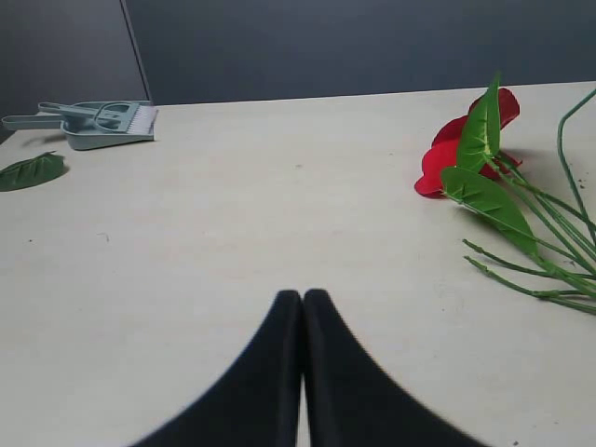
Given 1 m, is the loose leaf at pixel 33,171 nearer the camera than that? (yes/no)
yes
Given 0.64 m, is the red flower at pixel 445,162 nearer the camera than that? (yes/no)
yes
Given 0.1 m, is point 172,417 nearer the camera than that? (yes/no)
no
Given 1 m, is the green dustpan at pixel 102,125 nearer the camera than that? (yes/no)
yes
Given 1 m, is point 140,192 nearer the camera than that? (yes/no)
yes
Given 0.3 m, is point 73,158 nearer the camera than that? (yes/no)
no
